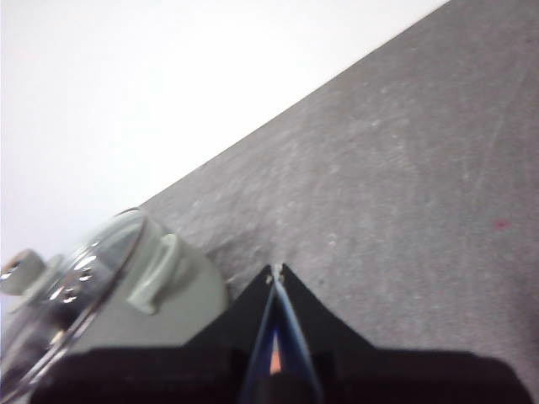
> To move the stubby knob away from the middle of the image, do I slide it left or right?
Left.
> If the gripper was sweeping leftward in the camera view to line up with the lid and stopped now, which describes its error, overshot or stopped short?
Stopped short.
